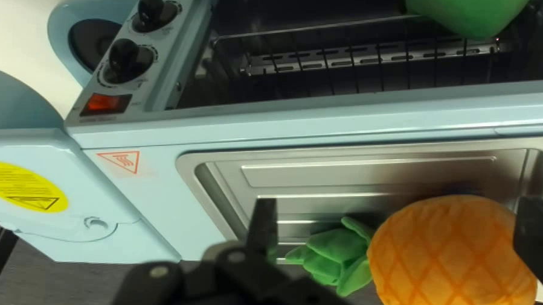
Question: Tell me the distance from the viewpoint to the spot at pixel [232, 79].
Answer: The spot at pixel [232, 79] sits about 39.5 cm away.

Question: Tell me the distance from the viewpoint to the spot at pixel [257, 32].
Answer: The spot at pixel [257, 32] sits about 41.3 cm away.

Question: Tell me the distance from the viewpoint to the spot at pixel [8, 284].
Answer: The spot at pixel [8, 284] sits about 131.8 cm away.

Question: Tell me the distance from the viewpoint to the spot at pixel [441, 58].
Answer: The spot at pixel [441, 58] sits about 38.3 cm away.

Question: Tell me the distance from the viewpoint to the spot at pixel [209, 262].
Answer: The spot at pixel [209, 262] sits about 11.8 cm away.

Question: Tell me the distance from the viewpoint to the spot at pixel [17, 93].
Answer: The spot at pixel [17, 93] sits about 34.0 cm away.

